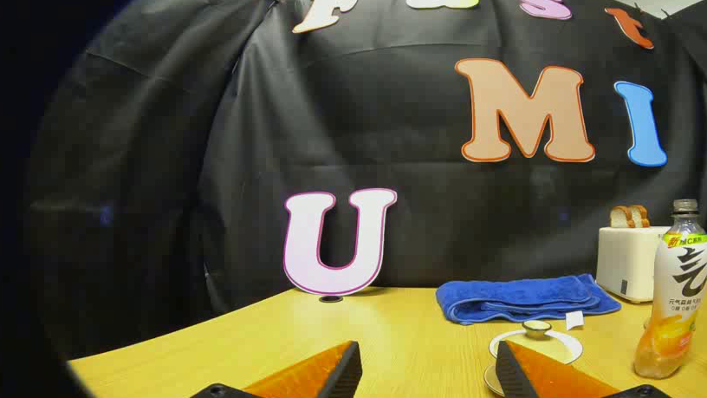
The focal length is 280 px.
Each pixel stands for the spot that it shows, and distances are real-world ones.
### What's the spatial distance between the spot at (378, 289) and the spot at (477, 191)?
Best guess: 36.4 centimeters.

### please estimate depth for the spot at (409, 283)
64.7 centimeters, roughly.

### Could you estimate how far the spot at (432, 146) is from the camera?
About 62.6 centimeters.

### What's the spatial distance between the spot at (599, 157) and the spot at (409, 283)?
Roughly 61.6 centimeters.

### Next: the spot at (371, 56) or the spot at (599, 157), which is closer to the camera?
The spot at (599, 157) is closer to the camera.

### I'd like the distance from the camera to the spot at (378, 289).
Approximately 65.2 centimeters.

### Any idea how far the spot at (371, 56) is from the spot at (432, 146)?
35.5 centimeters or so.

